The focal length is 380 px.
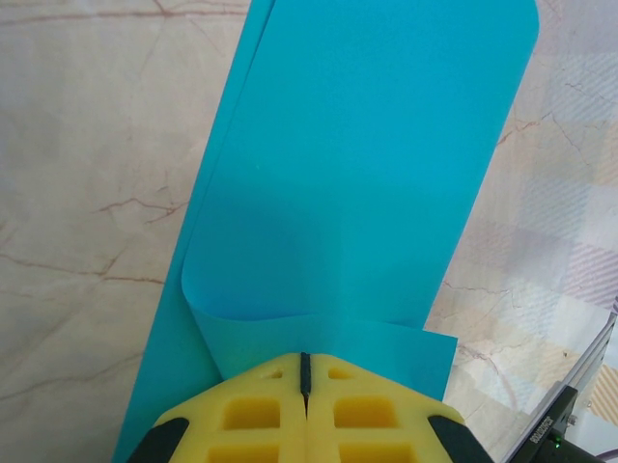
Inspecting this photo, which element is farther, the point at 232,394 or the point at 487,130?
the point at 487,130

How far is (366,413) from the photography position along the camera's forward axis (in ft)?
0.235

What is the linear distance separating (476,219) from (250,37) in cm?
11.0

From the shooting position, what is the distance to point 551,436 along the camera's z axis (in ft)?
1.124

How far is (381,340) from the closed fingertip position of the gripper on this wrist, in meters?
0.035

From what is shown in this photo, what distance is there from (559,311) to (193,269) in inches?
11.98

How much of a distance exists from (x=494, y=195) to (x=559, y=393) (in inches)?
14.03

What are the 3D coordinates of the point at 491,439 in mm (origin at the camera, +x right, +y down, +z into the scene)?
(124, 136, 247)

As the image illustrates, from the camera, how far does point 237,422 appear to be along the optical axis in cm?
7.2

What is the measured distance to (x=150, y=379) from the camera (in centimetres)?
6.8

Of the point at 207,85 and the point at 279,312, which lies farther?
the point at 279,312

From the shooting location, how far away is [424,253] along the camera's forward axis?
0.123 meters

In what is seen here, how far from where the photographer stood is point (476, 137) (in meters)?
0.126

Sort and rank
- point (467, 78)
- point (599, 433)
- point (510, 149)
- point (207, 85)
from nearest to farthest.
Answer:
point (207, 85) < point (467, 78) < point (510, 149) < point (599, 433)

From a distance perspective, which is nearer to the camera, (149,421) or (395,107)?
(149,421)

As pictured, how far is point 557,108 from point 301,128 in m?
0.148

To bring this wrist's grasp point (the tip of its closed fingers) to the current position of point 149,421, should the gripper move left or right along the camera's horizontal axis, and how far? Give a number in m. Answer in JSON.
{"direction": "left", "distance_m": 0.030}

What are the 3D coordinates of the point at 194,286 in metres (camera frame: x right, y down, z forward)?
(-0.020, 0.010, 0.070)

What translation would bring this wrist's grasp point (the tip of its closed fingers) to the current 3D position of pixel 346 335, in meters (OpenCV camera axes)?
(0.011, -0.006, 0.014)

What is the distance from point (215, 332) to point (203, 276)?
0.013 m

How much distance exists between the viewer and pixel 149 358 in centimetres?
6.7

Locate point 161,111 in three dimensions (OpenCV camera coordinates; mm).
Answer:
(-21, -18, 57)

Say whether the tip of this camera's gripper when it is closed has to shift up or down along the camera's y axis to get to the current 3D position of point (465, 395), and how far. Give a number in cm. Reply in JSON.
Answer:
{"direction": "down", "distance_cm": 4.7}

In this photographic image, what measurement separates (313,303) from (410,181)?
4.5cm

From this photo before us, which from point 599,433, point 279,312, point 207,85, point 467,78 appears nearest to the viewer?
point 207,85

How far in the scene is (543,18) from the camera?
0.134 m

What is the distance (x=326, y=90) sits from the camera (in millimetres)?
80
